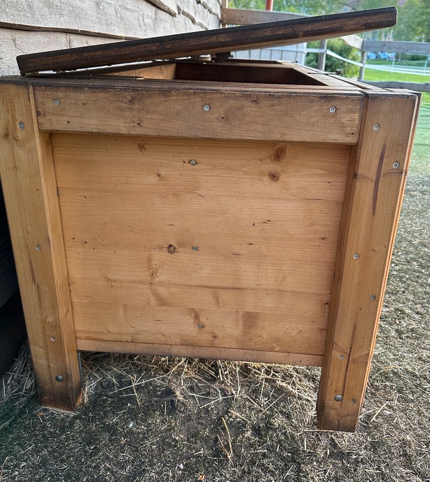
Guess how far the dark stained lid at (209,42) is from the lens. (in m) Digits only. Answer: 1.30
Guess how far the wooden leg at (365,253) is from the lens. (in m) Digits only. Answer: 1.39
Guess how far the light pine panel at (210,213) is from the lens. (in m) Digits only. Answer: 1.41
